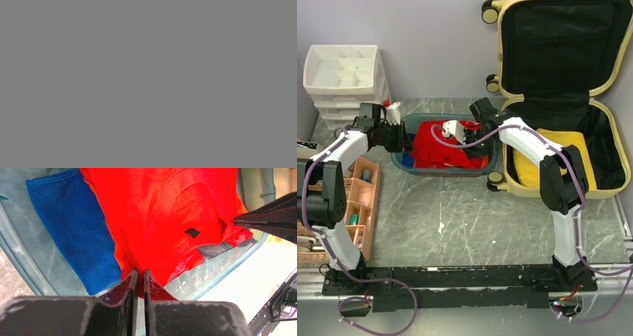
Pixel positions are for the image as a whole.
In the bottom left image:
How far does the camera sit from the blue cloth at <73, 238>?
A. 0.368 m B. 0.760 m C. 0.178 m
C
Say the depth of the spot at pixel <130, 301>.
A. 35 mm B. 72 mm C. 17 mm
B
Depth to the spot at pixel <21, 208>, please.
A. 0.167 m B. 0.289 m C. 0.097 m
A
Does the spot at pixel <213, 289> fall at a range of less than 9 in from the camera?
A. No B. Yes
A
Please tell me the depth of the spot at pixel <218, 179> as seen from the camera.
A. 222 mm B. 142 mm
A
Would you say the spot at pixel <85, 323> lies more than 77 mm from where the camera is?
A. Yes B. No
B
